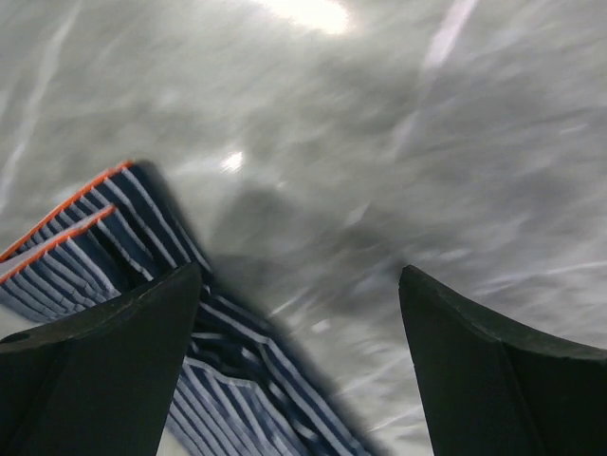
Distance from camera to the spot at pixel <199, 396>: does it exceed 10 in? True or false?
False
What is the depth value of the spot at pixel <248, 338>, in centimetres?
About 17.4 cm from the camera.
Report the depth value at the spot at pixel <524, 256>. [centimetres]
I'd say 14.0 cm.
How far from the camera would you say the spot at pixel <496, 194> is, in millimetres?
I'd say 132 mm.
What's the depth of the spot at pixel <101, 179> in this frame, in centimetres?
Close to 15.2 cm.
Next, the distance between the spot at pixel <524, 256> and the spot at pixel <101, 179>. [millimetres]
roughly 170 mm
